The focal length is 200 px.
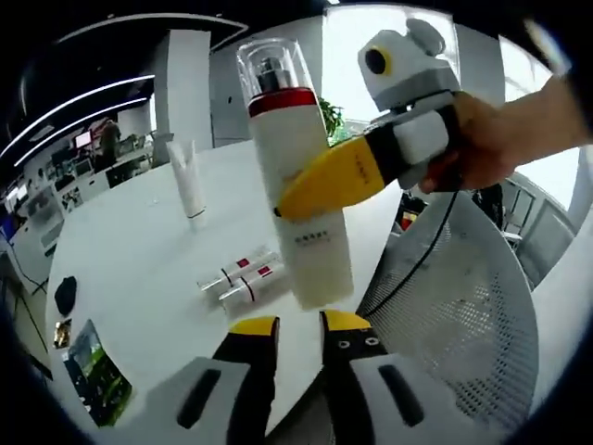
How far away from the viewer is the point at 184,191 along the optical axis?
325 mm

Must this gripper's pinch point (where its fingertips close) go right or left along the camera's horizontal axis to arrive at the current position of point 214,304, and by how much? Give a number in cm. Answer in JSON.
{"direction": "left", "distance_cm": 11.1}

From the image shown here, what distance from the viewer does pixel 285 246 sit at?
0.334 feet

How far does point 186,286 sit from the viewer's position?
0.813ft

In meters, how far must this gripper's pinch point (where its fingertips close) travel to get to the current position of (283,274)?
0.129

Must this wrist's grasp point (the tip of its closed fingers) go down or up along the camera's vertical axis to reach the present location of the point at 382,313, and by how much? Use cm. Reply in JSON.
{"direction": "down", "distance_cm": 6.5}

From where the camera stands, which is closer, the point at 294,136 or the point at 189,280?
the point at 294,136

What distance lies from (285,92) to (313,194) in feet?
0.180

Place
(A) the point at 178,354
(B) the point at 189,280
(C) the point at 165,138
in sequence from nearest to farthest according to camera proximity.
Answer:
1. (A) the point at 178,354
2. (B) the point at 189,280
3. (C) the point at 165,138

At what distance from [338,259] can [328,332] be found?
0.040 meters

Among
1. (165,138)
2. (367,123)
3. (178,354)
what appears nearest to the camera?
(178,354)

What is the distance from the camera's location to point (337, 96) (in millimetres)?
2112

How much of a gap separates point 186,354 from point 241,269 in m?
0.137

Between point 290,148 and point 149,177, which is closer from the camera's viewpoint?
point 290,148

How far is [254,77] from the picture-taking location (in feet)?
0.280

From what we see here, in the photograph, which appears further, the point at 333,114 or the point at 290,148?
the point at 333,114

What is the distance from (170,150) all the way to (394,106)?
342mm

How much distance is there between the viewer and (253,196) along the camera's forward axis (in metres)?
0.517

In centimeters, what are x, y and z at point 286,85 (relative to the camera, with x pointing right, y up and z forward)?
(-0.7, 7.2, 8.4)

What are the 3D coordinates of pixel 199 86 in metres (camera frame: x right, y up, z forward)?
(-1.461, 1.991, 2.066)

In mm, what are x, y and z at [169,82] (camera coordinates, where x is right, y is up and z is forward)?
(-1743, 1868, 1655)

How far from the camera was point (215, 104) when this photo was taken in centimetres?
290.9

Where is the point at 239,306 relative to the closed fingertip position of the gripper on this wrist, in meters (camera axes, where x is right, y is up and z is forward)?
(-0.076, -0.058, 0.106)

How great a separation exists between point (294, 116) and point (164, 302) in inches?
11.30

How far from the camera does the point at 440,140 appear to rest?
7.6cm

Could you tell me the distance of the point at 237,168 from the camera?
74.1 cm

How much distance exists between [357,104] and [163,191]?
2335 mm
